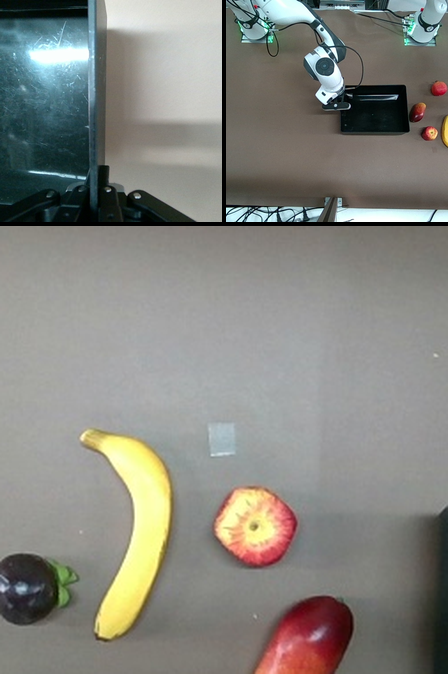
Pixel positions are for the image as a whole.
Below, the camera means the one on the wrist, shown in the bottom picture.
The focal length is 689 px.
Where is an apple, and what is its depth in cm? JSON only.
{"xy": [256, 526], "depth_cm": 58.3}
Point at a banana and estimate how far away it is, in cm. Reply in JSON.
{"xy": [135, 533], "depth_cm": 61.2}
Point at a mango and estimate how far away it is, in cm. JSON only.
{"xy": [302, 659], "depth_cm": 59.1}
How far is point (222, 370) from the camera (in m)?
0.644
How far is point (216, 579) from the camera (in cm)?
64.3
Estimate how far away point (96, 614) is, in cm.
64.1
